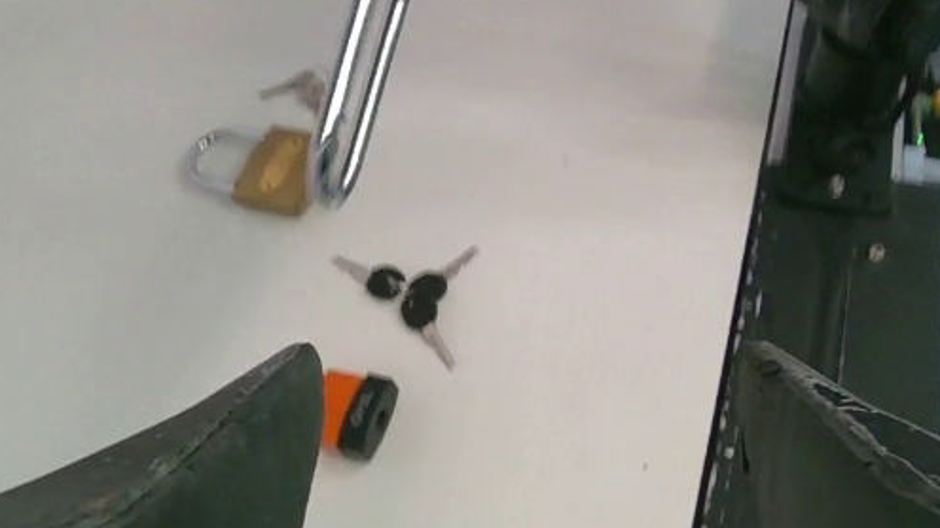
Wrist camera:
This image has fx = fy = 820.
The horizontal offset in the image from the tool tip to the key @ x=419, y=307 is 3 inches to the left.
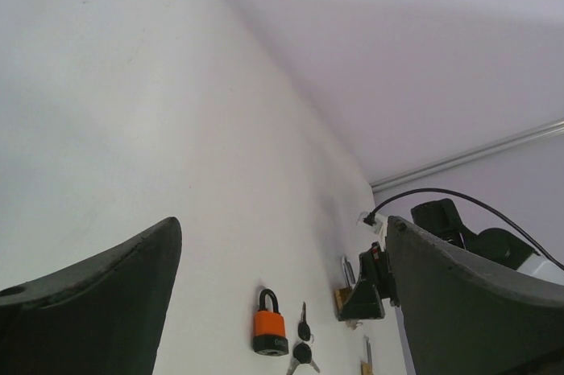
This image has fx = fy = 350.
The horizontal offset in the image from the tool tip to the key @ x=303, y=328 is 1 inch to the right.
